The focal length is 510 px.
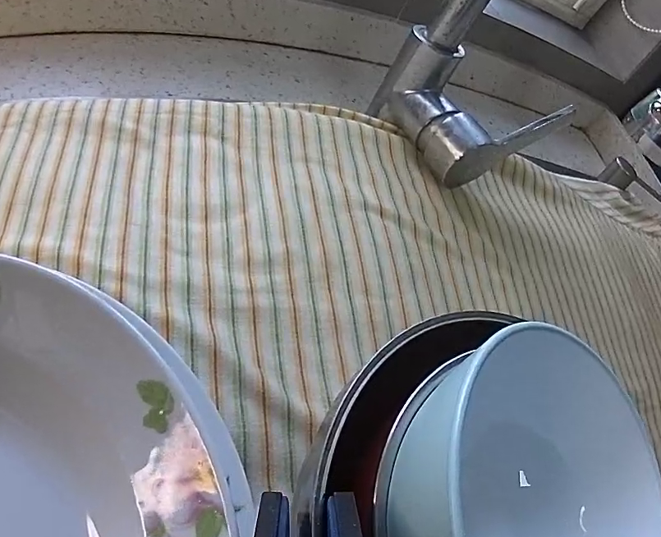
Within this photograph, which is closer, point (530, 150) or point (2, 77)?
point (2, 77)

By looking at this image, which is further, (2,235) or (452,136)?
(452,136)

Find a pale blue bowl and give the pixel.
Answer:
(530, 487)

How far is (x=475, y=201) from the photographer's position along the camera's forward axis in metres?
0.318

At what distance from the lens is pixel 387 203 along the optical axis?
28.2 centimetres

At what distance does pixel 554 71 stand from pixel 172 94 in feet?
1.343

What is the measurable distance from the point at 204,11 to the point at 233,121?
6.32 inches

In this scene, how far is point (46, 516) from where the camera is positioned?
12.0 centimetres

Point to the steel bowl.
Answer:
(352,395)

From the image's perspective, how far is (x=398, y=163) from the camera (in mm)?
312

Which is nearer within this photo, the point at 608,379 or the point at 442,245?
the point at 608,379

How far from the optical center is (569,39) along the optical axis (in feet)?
1.708

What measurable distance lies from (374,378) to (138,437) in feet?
0.220

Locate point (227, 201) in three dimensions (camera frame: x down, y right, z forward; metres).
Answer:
(-0.034, -0.050, 0.245)

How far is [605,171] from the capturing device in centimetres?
44.1

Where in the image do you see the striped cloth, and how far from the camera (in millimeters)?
[234,224], 238 millimeters

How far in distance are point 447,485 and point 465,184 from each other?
0.260 m

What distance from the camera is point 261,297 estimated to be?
218 mm

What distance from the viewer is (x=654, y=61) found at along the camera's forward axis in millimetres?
492

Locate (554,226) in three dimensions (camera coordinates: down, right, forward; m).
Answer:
(-0.037, 0.162, 0.343)
